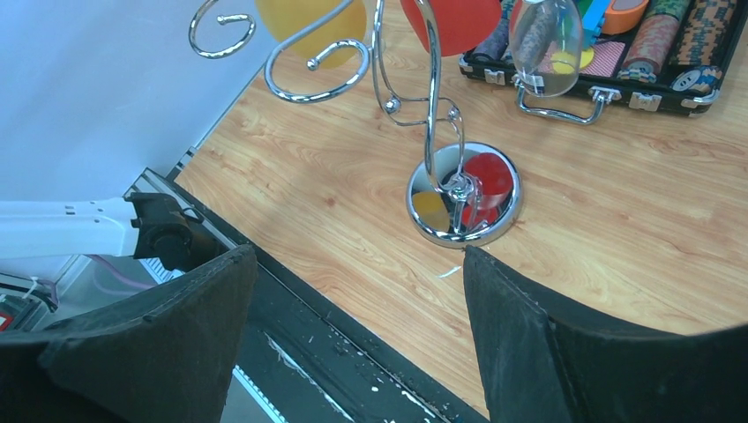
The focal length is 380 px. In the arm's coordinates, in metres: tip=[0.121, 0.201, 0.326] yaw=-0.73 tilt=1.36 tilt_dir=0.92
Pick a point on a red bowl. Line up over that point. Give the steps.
Red bowl: at (468, 18)
Going straight down, the gripper lands at: (469, 349)
Error right in the image ≈ 0.058 m
Error up in the image ≈ 0.260 m
Image right, in the arm's axes = (cos(yaw), sin(yaw)) = (cos(-0.73), sin(-0.73)) = (0.745, -0.667)
Image up, in the arm's axes = (-sin(yaw), cos(yaw)) = (0.667, 0.745)
Move = error right × image right + error up × image up = 0.058 × (0.745, -0.667) + 0.260 × (0.667, 0.745) = (0.217, 0.155) m
Target = tip + move = (0.121, 0.201) + (0.217, 0.155) = (0.338, 0.356) m
Length of the move = √(0.217² + 0.155²) = 0.267 m
Already lined up (within 0.02 m)? 0.267 ≥ 0.02, so no
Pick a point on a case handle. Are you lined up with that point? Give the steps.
Case handle: at (603, 94)
Going straight down, the gripper lands at: (469, 349)
Error right in the image ≈ 0.193 m
Error up in the image ≈ 0.273 m
Image right, in the arm's axes = (cos(yaw), sin(yaw)) = (cos(-0.73), sin(-0.73)) = (0.745, -0.667)
Image up, in the arm's axes = (-sin(yaw), cos(yaw)) = (0.667, 0.745)
Move = error right × image right + error up × image up = 0.193 × (0.745, -0.667) + 0.273 × (0.667, 0.745) = (0.326, 0.075) m
Target = tip + move = (0.121, 0.201) + (0.326, 0.075) = (0.447, 0.276) m
Length of the move = √(0.326² + 0.075²) = 0.335 m
Lined up (within 0.02 m)? 0.335 ≥ 0.02, so no
